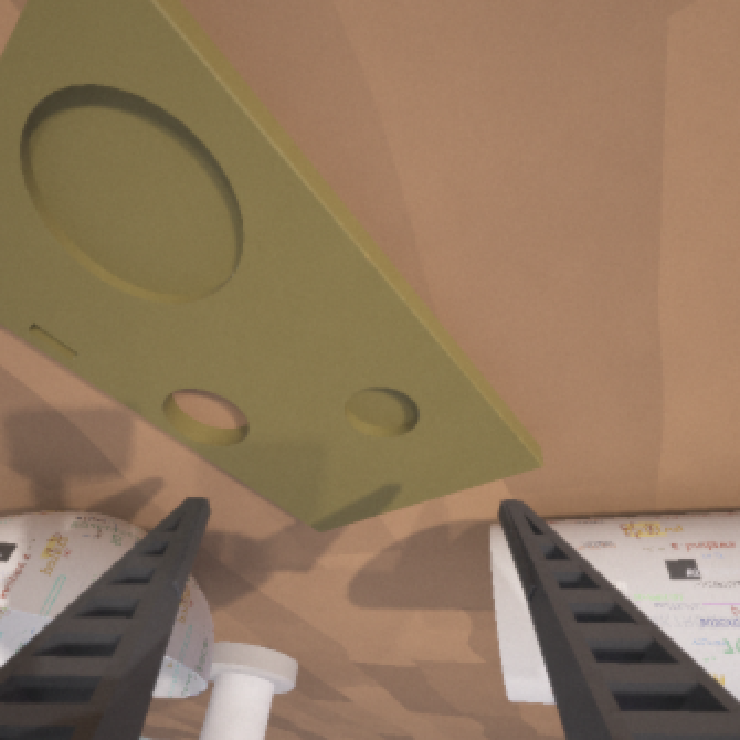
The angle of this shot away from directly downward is 44°.
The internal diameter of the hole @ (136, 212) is 5.2 centimetres.
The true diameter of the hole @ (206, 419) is 3.1 centimetres.
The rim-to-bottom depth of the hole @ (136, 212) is 0.4 centimetres.
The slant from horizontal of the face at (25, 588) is 86°.
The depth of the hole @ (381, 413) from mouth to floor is 0.5 centimetres.
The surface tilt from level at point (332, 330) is 0°.
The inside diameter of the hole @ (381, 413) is 2.5 centimetres.
